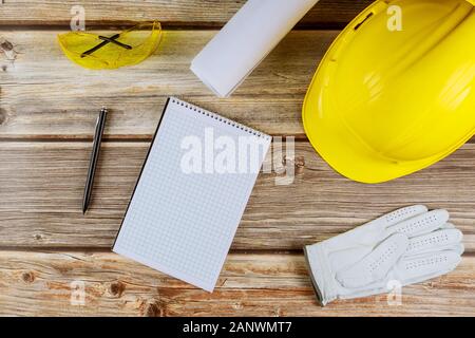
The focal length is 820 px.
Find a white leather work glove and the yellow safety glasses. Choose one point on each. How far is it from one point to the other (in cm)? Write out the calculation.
White leather work glove: at (384, 254), depth: about 107.7 cm
Yellow safety glasses: at (112, 47), depth: about 107.3 cm
Difference in the image plane: about 45.1 cm
Depth difference = 107.7 - 107.3 = 0.4 cm
Distance = sqrt(difference in the image plane^2 + depth difference^2) = sqrt(45.1^2 + 0.4^2) = 45.1 cm
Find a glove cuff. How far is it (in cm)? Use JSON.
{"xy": [320, 274], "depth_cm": 106.8}
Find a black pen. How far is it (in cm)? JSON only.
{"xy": [94, 157], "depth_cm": 106.5}
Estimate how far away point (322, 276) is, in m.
1.071
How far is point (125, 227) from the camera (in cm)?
107.3
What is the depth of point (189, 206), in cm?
107.5
